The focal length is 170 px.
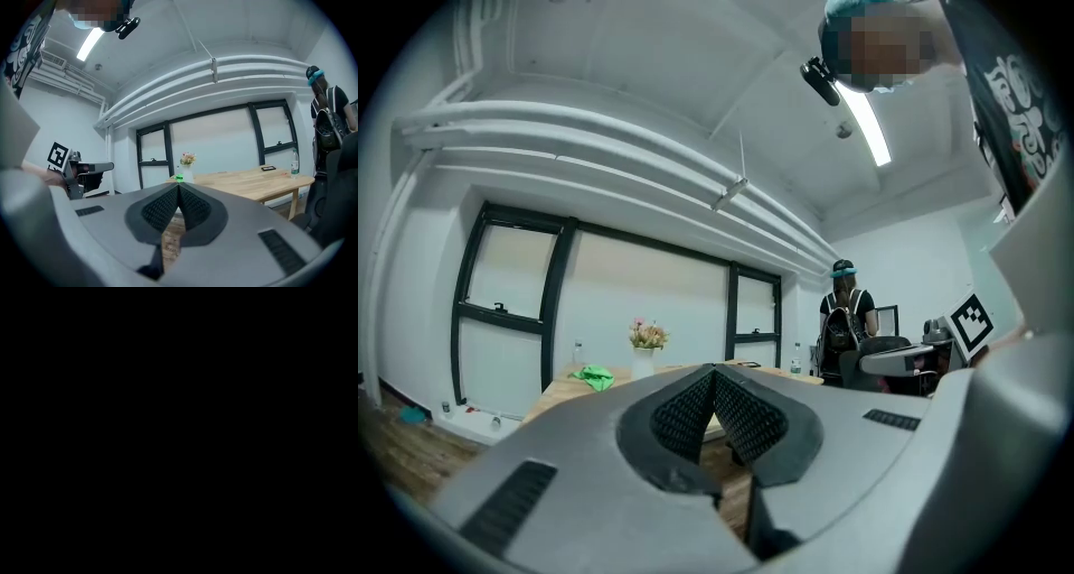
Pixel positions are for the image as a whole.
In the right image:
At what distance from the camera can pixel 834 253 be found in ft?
6.840

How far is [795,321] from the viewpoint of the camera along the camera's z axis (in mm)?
2188

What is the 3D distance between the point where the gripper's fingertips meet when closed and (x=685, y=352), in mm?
1648

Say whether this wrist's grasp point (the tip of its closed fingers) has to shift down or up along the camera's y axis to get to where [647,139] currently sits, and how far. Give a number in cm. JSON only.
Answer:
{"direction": "up", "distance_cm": 87.3}

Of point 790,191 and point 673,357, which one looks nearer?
point 673,357

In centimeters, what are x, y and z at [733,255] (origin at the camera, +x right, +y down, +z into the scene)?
(20.0, -32.7, 187.5)

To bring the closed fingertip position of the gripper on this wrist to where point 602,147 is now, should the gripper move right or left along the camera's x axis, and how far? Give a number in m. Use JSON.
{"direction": "left", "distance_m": 0.706}

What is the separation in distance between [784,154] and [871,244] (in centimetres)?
191.9

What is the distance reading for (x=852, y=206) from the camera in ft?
7.714

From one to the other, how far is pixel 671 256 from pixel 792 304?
1749mm

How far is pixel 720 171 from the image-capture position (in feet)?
3.313

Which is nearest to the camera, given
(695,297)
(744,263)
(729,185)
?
(729,185)

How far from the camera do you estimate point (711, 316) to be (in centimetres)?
183.8

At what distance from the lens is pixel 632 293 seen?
1.420 meters

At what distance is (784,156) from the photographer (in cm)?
197.5

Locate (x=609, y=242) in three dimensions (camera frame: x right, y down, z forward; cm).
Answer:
(-96.1, -38.5, 136.2)

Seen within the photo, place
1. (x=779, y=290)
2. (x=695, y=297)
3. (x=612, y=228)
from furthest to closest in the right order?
(x=779, y=290) → (x=695, y=297) → (x=612, y=228)

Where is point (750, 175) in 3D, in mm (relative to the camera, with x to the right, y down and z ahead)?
(465, -1417, 1965)

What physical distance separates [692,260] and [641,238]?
0.568 m

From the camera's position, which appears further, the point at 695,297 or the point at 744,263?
the point at 744,263

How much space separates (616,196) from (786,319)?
2439 millimetres

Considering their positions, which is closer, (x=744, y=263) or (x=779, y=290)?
(x=744, y=263)

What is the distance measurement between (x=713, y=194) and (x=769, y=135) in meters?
1.478

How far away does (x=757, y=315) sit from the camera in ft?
7.260

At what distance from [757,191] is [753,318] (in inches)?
59.93

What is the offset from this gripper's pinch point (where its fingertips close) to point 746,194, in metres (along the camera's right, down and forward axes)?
(0.233, -0.745, 1.098)

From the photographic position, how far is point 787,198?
2.378 metres
